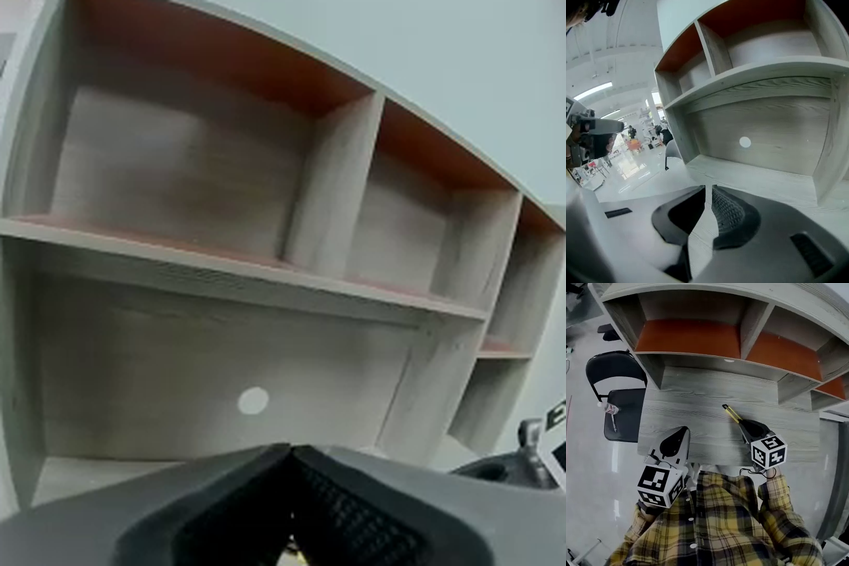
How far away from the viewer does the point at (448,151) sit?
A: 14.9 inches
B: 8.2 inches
A
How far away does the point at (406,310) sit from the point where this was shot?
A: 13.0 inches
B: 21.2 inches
B
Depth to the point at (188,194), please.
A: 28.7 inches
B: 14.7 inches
B
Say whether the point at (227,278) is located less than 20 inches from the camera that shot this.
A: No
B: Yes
B
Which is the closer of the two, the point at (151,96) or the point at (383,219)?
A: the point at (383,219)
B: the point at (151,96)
B
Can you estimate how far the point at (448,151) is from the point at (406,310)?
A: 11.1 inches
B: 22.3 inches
A
